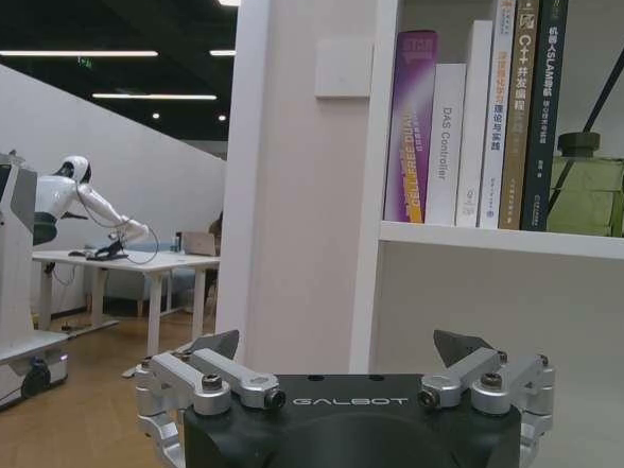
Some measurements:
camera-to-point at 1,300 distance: 2.09 m
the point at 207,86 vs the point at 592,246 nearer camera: the point at 592,246
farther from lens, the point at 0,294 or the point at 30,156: the point at 30,156
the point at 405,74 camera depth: 0.44 m
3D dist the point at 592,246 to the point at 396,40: 0.27 m
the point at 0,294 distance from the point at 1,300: 0.03 m
